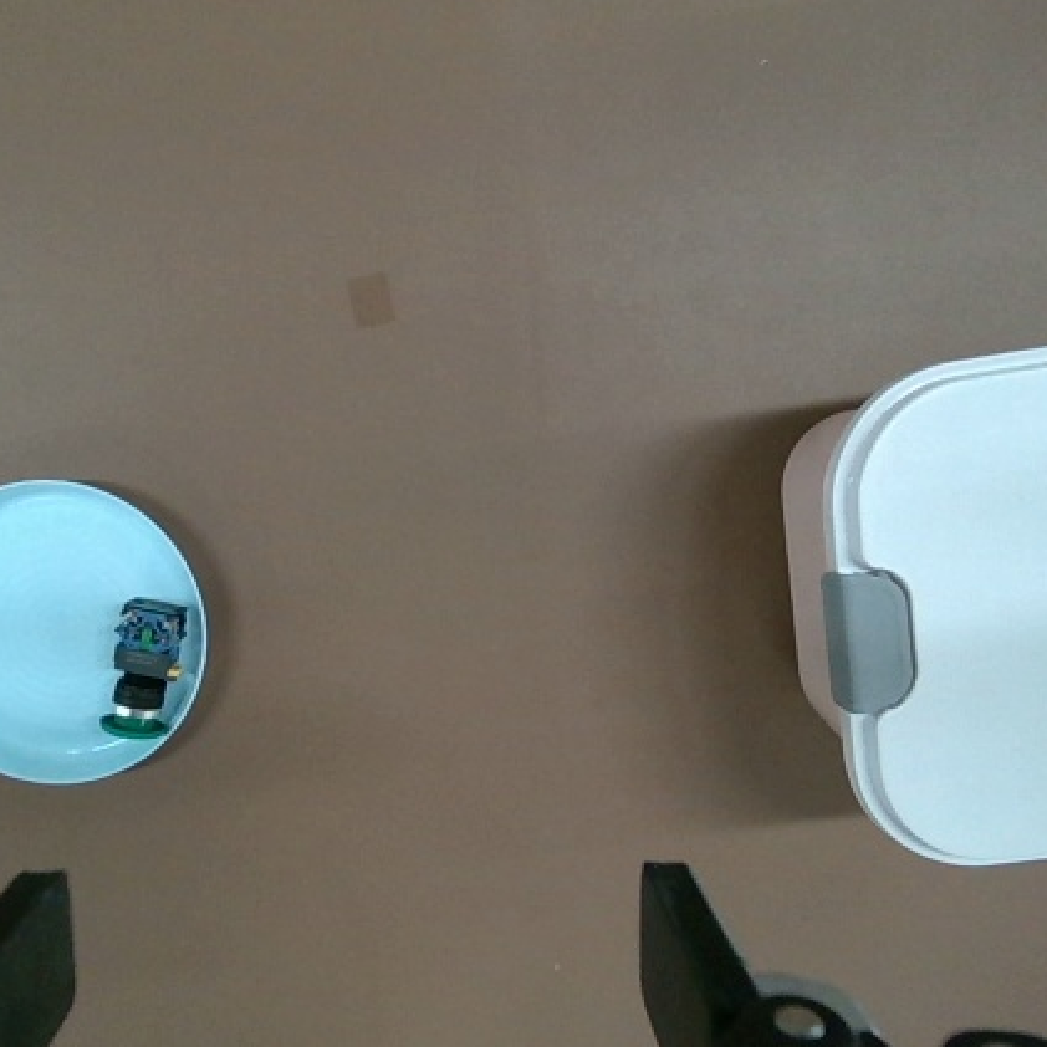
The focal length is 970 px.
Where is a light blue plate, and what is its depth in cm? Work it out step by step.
Pixel: (21, 583)
Opposite edges: (52, 481), (52, 782)
Size in the image = 782 - 481 = 301 px
Physical size ≈ 18.4 cm
Depth = focal length · physical size / size in the image = 970 · 18.4 / 301 = 59.3 cm
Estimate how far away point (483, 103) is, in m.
0.555
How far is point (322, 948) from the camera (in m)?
0.612
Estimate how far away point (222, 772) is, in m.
0.599
